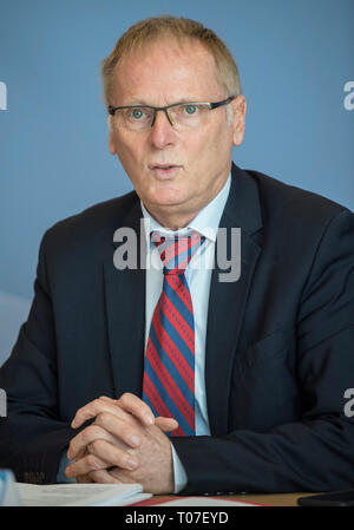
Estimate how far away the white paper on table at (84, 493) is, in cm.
245.6
